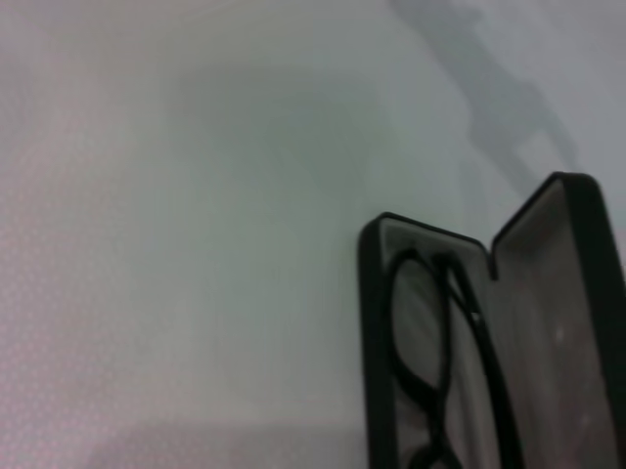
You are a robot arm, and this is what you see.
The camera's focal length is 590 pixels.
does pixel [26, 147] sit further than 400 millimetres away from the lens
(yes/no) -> No.
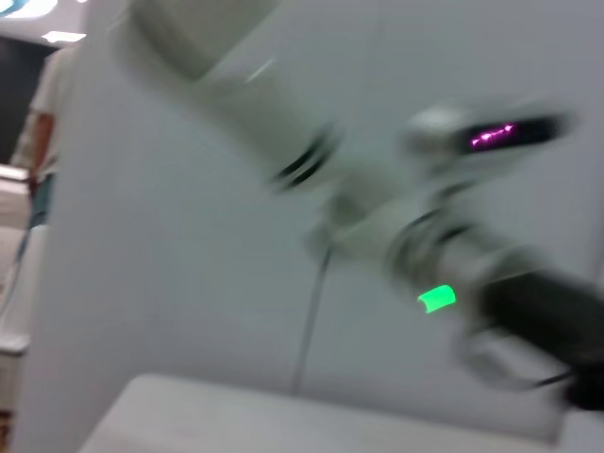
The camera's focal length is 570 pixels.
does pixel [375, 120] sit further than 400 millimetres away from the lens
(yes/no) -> Yes.
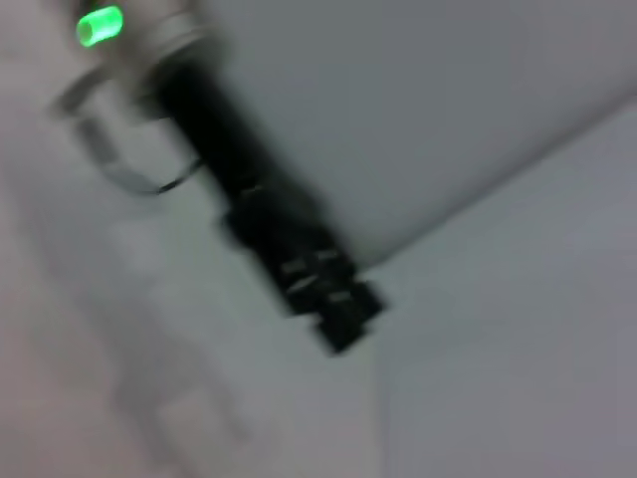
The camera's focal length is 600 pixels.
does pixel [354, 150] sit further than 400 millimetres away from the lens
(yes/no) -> Yes.
